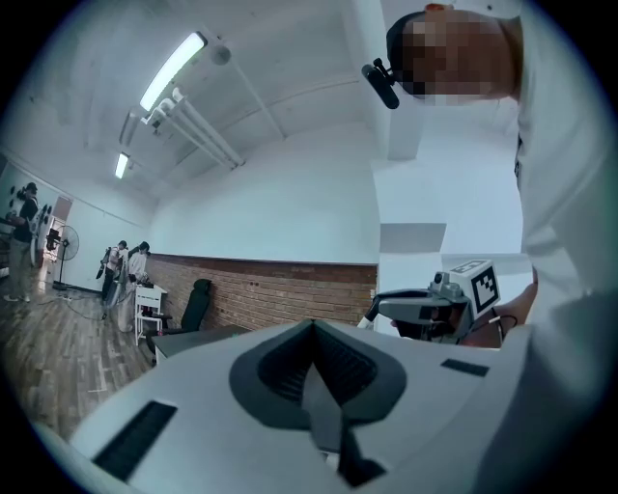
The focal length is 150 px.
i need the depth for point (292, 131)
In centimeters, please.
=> 162.6 centimeters
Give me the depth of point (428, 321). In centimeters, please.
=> 16.2 centimeters
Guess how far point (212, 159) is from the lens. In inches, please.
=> 81.1 inches
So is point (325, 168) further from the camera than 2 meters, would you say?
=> no
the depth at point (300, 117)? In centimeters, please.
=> 142.6 centimeters
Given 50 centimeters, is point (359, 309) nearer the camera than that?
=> no
